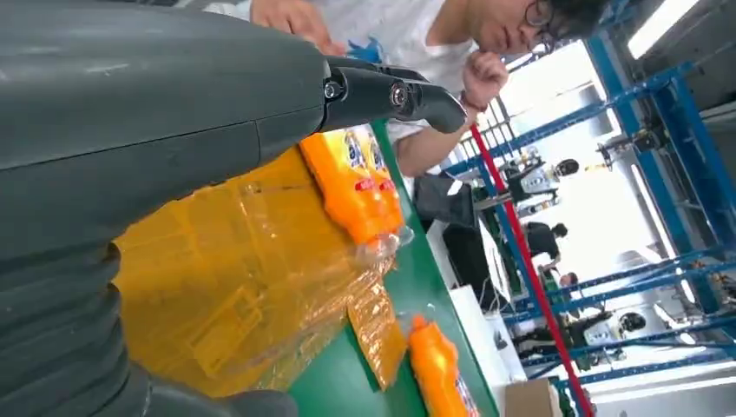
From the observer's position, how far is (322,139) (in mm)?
480

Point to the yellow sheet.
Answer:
(234, 287)

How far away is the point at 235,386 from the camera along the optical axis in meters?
0.295

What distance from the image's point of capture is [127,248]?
248 millimetres
